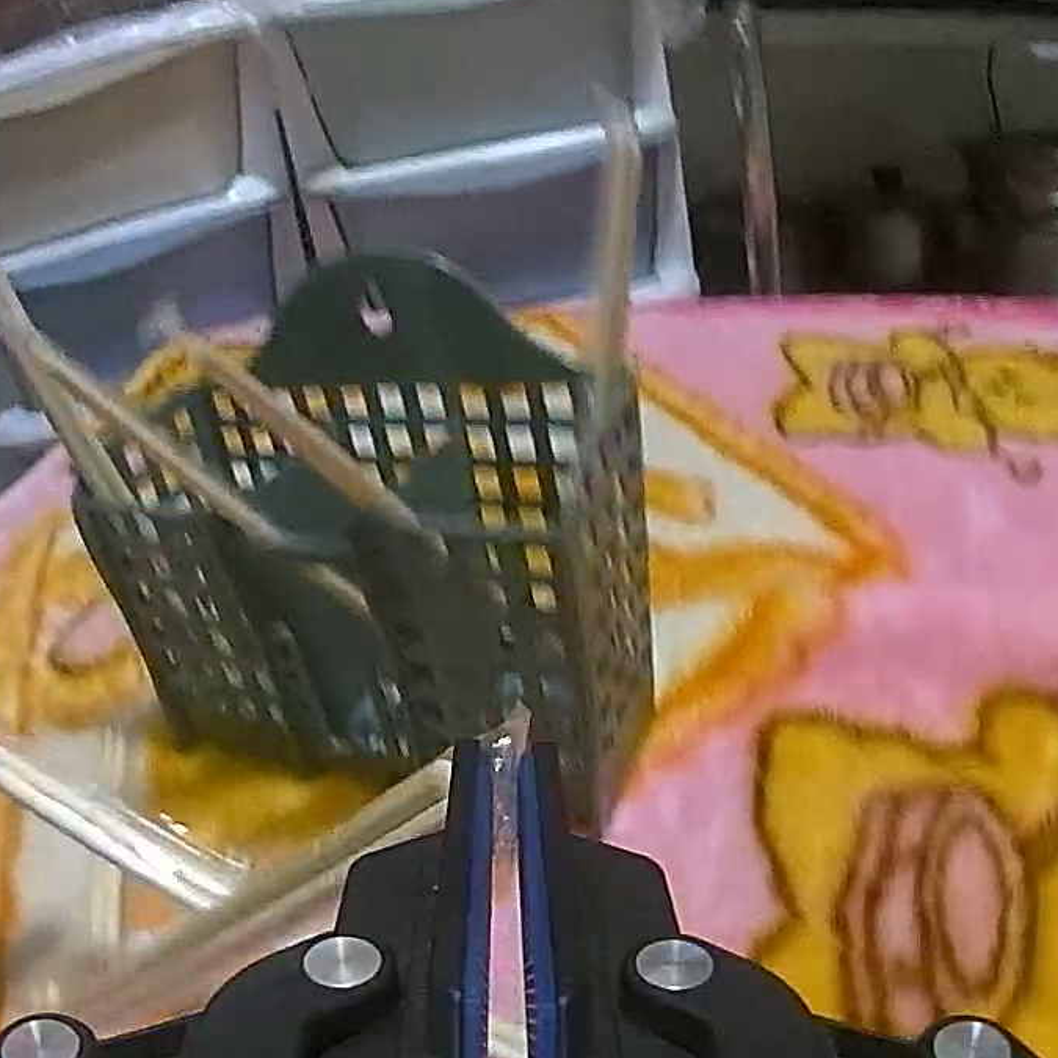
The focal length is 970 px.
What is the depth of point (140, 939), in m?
0.268
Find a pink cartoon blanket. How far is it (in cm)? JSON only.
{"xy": [1055, 718], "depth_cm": 28.4}
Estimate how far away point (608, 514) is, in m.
0.264
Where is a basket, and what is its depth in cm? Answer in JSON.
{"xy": [532, 590], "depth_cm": 24.7}
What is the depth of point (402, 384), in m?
0.314
